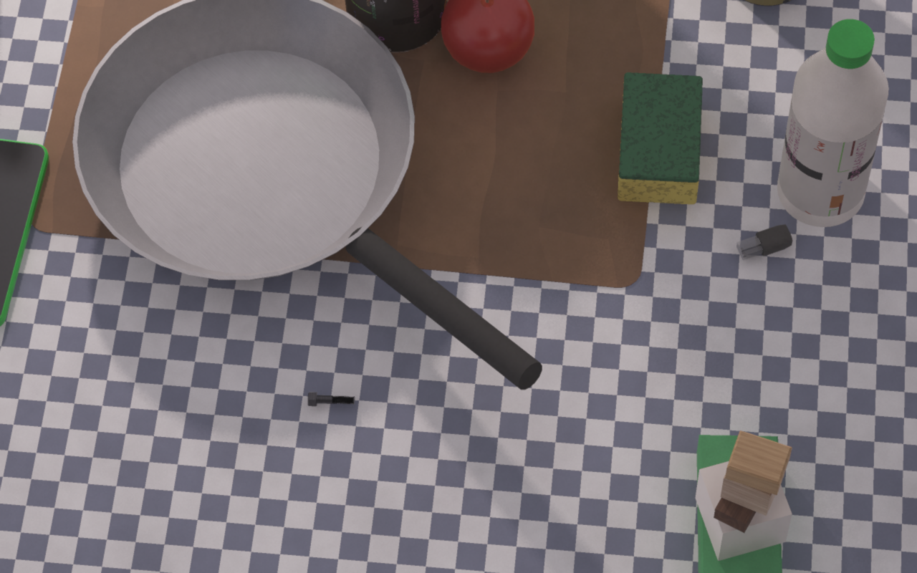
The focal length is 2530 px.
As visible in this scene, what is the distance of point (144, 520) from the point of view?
5.539 feet

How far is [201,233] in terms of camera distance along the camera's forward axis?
1.784 meters

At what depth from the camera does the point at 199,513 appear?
1.690m

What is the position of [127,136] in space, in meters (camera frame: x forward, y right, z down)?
(1.824, -0.239, -0.108)

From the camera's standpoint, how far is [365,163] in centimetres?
180.8

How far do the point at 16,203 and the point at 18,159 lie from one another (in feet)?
0.118

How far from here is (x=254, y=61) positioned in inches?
72.88

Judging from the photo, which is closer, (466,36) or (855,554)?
(855,554)

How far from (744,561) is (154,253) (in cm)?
45.7

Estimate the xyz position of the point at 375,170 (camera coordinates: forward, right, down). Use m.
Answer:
(1.805, -0.059, -0.083)

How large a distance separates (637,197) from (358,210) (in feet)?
0.646

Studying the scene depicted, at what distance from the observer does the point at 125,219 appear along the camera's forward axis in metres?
1.776

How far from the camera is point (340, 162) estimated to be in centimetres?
180.9

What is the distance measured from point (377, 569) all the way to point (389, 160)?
302 millimetres

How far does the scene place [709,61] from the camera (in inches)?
72.70

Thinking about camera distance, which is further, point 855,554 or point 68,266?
point 68,266
